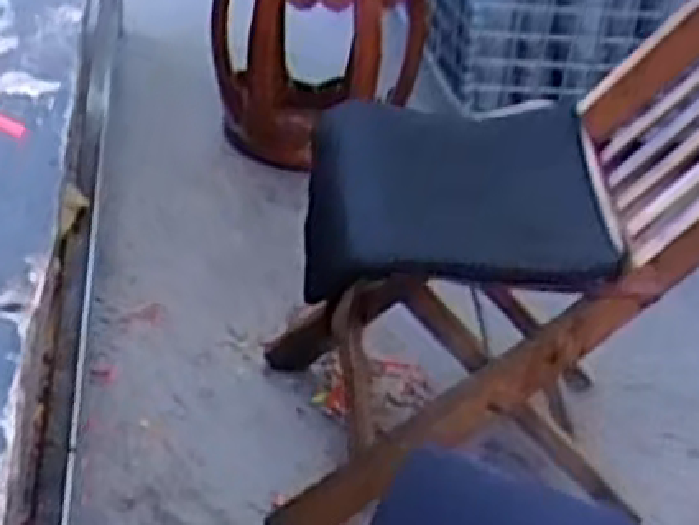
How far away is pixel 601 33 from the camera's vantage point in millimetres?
1773

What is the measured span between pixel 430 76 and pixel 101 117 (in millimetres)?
588

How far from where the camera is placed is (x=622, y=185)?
1219mm

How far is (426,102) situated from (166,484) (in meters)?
1.002

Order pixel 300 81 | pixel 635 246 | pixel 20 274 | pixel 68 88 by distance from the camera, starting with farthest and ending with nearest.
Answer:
pixel 300 81, pixel 635 246, pixel 68 88, pixel 20 274

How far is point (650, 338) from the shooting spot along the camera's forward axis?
154.1 centimetres

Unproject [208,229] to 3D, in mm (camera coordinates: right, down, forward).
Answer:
(-214, -50, 1740)

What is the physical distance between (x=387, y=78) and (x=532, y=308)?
0.954 metres

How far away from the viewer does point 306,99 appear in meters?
2.090

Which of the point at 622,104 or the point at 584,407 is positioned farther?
the point at 584,407

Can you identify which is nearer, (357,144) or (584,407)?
(357,144)

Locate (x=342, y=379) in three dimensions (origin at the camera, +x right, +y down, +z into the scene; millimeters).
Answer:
(-8, 143, 1412)

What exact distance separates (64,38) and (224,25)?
0.926m

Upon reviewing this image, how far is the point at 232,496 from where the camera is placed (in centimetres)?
128.5

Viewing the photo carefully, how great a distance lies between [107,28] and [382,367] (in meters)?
1.082

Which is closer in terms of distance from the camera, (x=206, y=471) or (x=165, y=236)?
(x=206, y=471)

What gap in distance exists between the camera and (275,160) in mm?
1907

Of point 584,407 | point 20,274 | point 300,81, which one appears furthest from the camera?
point 300,81

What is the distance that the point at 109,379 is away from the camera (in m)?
1.387

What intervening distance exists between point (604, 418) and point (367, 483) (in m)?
0.384

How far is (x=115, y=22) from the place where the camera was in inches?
88.60

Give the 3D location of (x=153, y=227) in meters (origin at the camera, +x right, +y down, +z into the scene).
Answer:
(-0.295, -0.052, 1.737)

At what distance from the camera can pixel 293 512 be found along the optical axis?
3.995ft
